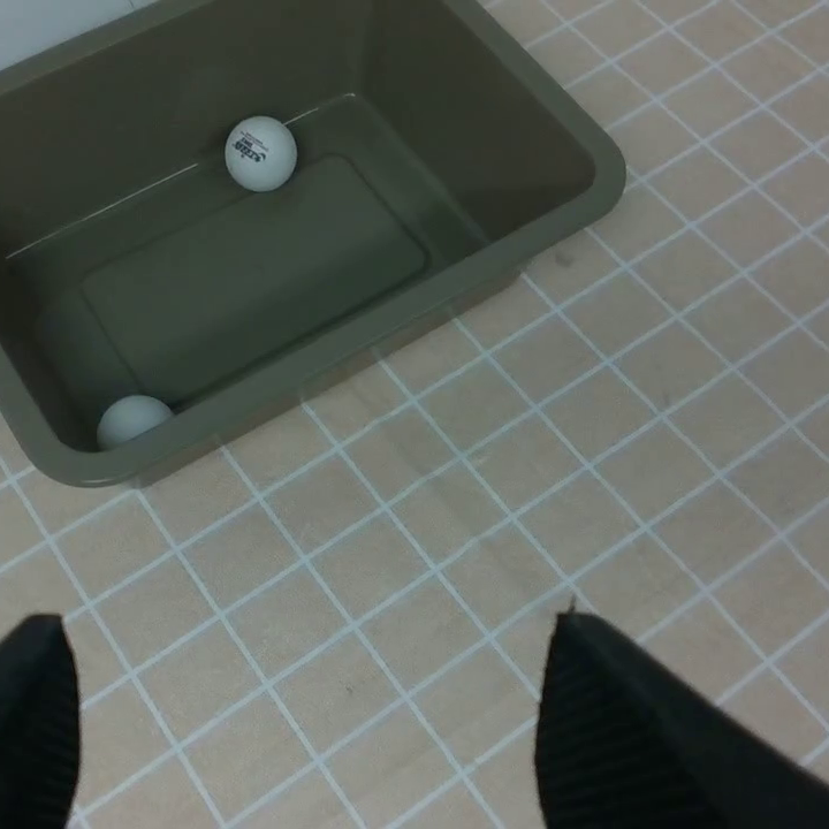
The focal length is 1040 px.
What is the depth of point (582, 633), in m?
0.107
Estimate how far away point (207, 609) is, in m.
0.483
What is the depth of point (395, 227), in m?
0.590
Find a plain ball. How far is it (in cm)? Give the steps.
Pixel: (258, 145)
Edge pixels: (234, 127), (287, 180)
Size in pixels = √((287 - 234)² + (180 - 127)²) = 75 px
True size ≈ 4.0 cm
Depth = focal length · true size / size in pixels = 1040 · 4.0 / 75 = 55.5 cm
